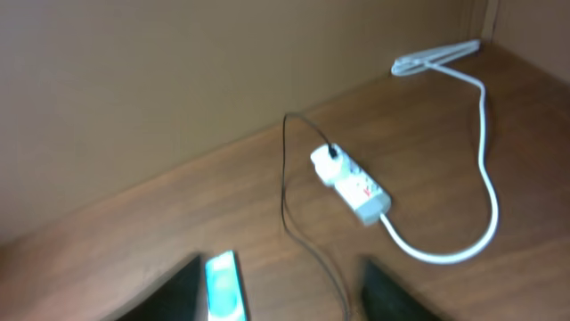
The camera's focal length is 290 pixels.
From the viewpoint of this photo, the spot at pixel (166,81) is 0.66 m away.
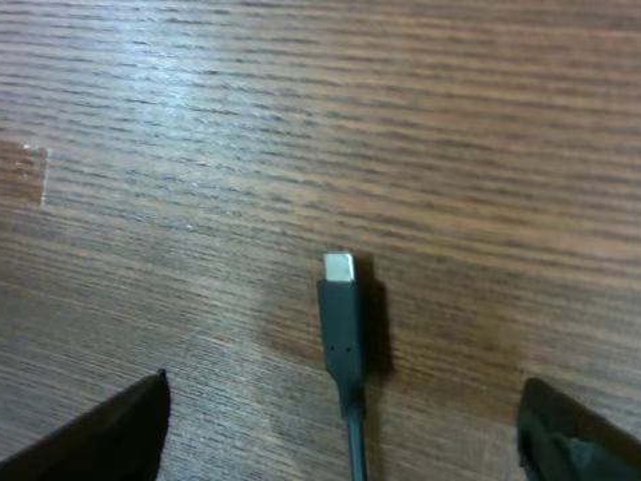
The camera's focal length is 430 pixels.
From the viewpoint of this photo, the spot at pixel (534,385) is 0.09 m away.
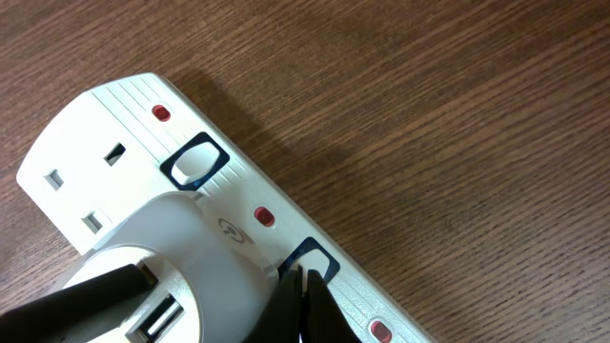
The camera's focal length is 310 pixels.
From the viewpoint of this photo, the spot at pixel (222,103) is 0.14 m away.
